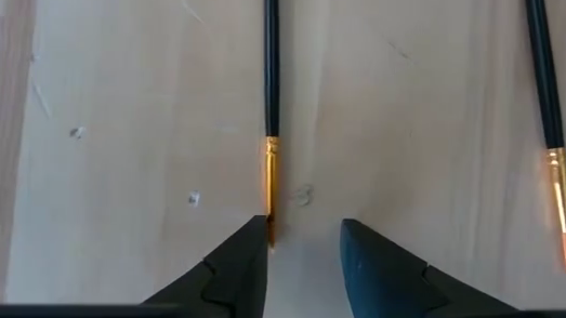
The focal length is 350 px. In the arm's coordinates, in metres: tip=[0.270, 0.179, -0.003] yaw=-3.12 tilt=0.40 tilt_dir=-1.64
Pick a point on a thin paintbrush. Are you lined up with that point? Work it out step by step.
Thin paintbrush: at (542, 58)
Spot straight below the gripper: (309, 240)
Offset right in the picture ≈ 0.067 m
Offset up in the picture ≈ 0.054 m
Picture right, in the arm's axes = (cos(yaw), sin(yaw)) = (cos(-3.12), sin(-3.12)) = (-1.000, -0.022)
Picture up, in the arm's axes = (-sin(yaw), cos(yaw)) = (0.022, -1.000)
Move = offset right · picture right + offset up · picture up = 0.067 · (-1.000, -0.022) + 0.054 · (0.022, -1.000) = (-0.066, -0.055) m
Target = tip + move = (0.270, 0.179) + (-0.066, -0.055) = (0.204, 0.124) m
Length of the move = √((-0.066)² + (-0.055)²) = 0.086 m
Lined up (within 0.02 m)? 0.086 ≥ 0.02, so no
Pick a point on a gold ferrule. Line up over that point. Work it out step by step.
Gold ferrule: at (554, 154)
Spot straight below the gripper: (309, 240)
Offset right in the picture ≈ 0.073 m
Offset up in the picture ≈ 0.026 m
Picture right, in the arm's axes = (cos(yaw), sin(yaw)) = (cos(-3.12), sin(-3.12)) = (-1.000, -0.022)
Picture up, in the arm's axes = (-sin(yaw), cos(yaw)) = (0.022, -1.000)
Move = offset right · picture right + offset up · picture up = 0.073 · (-1.000, -0.022) + 0.026 · (0.022, -1.000) = (-0.072, -0.028) m
Target = tip + move = (0.270, 0.179) + (-0.072, -0.028) = (0.198, 0.151) m
Length of the move = √((-0.072)² + (-0.028)²) = 0.077 m
Lined up before the move (within 0.02 m)? 0.077 ≥ 0.02, so no
